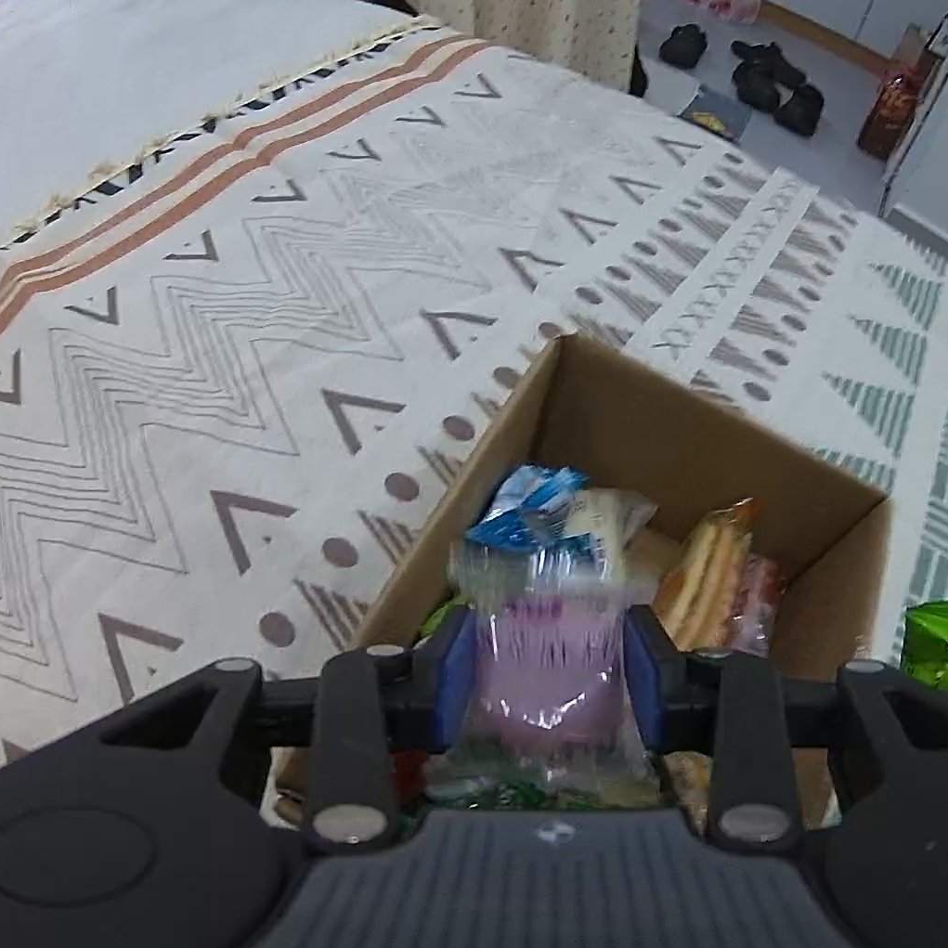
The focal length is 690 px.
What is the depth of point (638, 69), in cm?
151.9
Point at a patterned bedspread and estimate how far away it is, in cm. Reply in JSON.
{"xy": [165, 437], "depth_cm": 32.5}
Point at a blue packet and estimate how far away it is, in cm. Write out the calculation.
Pixel: (525, 517)
Edges: (507, 549), (543, 467)
Apparent span = √((543 - 507)² + (549 - 467)²) = 90 px
True span ≈ 3.6 cm
Depth = focal length · true span / apparent span = 690 · 3.6 / 90 = 27.6 cm
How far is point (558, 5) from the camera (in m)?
0.74
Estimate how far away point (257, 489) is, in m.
0.32
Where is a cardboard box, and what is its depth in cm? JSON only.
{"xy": [593, 409], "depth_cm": 29.3}
